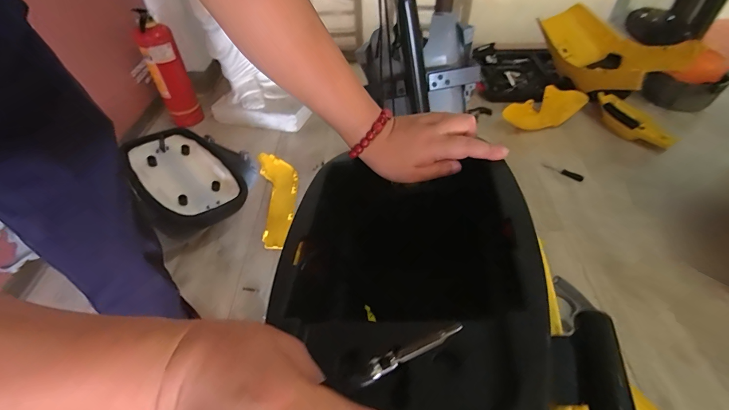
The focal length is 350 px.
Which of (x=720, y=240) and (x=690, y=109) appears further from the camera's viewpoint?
(x=690, y=109)

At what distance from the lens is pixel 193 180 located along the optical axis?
1080 mm

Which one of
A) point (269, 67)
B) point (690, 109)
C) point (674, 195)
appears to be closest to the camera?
point (269, 67)

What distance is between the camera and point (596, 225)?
3.641 ft

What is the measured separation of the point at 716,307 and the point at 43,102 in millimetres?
1469

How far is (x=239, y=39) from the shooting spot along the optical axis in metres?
0.341

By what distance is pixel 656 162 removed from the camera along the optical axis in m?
1.411

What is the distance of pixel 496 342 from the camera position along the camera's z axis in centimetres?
23.9

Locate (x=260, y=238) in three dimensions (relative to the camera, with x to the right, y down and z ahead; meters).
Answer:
(-0.325, 0.105, 1.092)

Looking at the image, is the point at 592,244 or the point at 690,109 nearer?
the point at 592,244

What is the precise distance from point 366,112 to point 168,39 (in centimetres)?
132.3

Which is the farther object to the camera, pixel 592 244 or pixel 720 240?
pixel 720 240

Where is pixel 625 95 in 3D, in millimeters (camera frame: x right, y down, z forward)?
(1249, -526, 1673)

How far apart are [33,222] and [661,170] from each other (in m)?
1.866

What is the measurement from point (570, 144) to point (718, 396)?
1023mm

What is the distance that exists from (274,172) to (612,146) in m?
1.441

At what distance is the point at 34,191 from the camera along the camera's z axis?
42.5cm

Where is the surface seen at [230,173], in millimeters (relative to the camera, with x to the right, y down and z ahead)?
(-428, -101, 1114)

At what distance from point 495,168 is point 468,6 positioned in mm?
2047

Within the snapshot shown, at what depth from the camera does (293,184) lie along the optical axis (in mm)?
1272

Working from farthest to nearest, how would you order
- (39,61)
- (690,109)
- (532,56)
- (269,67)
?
(532,56) → (690,109) → (39,61) → (269,67)

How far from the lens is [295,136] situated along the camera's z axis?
1491 millimetres

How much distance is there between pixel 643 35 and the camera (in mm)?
1915
